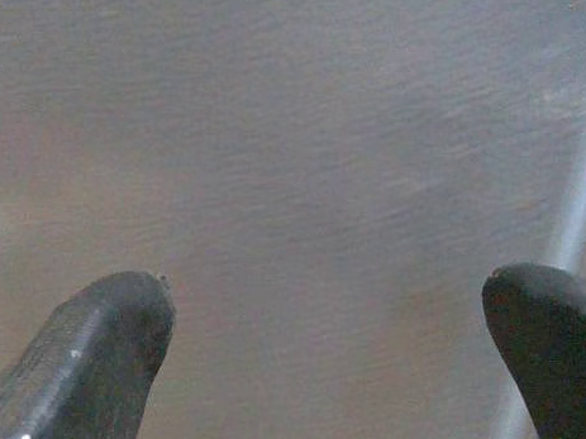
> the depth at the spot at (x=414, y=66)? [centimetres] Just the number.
11.3
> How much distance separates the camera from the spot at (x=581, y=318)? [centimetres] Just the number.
7.1
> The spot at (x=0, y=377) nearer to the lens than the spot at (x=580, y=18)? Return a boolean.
true
